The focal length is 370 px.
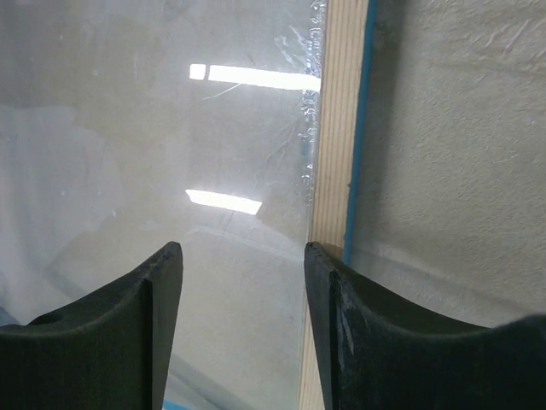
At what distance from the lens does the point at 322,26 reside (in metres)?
0.150

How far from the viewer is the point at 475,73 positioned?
0.128 meters

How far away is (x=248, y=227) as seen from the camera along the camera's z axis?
198 millimetres

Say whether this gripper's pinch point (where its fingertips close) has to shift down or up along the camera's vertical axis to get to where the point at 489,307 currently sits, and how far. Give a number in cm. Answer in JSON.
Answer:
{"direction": "down", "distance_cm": 2.1}

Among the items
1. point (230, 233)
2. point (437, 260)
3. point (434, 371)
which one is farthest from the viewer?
point (230, 233)

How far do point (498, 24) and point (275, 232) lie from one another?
0.120 meters

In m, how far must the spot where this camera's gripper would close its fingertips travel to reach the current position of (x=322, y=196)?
0.040

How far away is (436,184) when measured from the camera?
142 mm

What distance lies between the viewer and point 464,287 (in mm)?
146

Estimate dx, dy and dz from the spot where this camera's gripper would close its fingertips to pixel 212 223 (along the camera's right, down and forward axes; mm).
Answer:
(-23, -7, 63)

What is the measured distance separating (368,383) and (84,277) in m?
0.308

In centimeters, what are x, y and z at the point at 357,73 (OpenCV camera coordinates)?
(3.1, -4.9, 14.1)

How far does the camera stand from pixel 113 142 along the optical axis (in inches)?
9.58

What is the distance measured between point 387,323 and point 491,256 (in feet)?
0.295

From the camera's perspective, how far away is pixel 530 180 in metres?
0.127

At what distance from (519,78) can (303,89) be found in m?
0.076

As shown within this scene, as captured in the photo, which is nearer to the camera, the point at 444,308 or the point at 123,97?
the point at 444,308

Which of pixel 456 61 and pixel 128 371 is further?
pixel 456 61

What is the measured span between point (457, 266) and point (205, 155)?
0.432 feet

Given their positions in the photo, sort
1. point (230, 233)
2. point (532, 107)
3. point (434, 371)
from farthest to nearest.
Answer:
point (230, 233), point (532, 107), point (434, 371)

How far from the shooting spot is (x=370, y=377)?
0.070m

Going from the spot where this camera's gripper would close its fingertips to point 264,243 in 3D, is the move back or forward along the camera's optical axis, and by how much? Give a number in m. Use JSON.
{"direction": "forward", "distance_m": 0.046}

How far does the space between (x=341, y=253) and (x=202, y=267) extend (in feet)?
0.329

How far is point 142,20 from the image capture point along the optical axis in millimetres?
201

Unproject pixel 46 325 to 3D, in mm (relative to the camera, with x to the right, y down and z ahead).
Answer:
(-41, 22, 63)

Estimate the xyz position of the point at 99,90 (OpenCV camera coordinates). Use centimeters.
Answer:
(-11.5, -7.6, 23.8)
